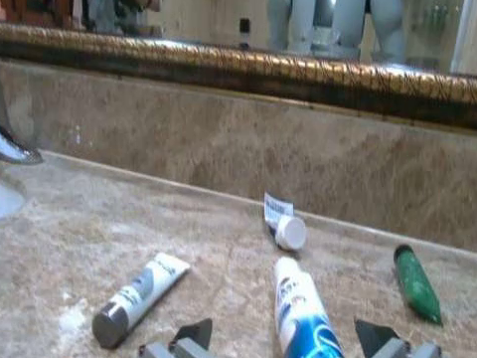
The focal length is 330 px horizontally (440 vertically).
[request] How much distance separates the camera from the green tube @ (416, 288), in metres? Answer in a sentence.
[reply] The camera sees the green tube @ (416, 288) at a depth of 0.320 metres.
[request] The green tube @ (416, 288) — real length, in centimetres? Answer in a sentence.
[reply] The maximum extent of the green tube @ (416, 288) is roughly 9.5 centimetres.
